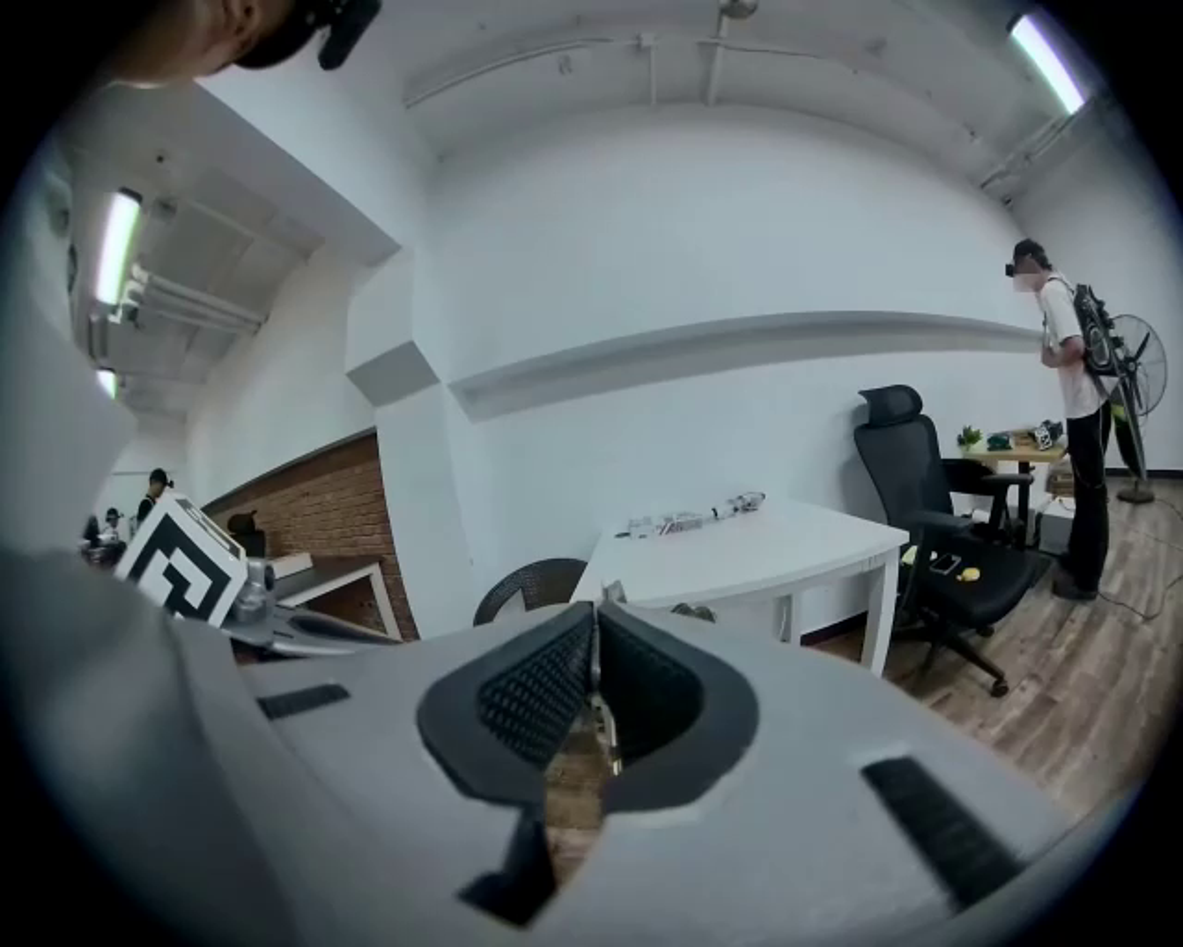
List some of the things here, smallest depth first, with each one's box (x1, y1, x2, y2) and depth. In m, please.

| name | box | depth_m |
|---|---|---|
| white table | [571, 499, 909, 675] | 0.595 |
| black mesh chair | [473, 559, 588, 625] | 1.114 |

